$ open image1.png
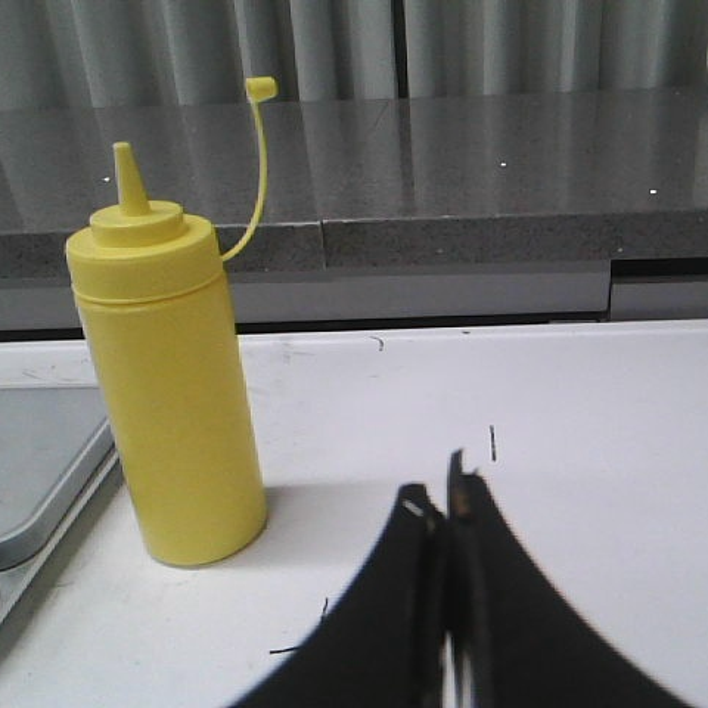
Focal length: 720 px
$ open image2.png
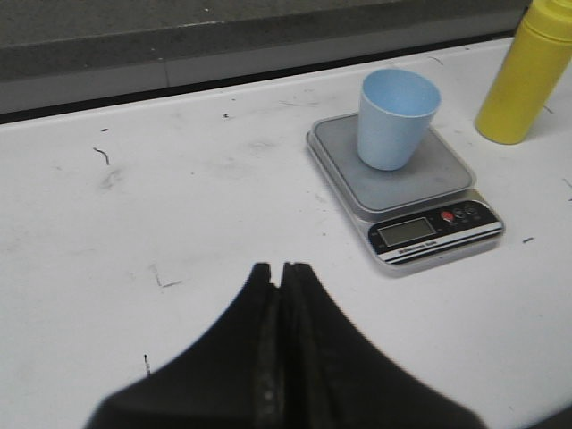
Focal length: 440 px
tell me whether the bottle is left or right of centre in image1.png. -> left
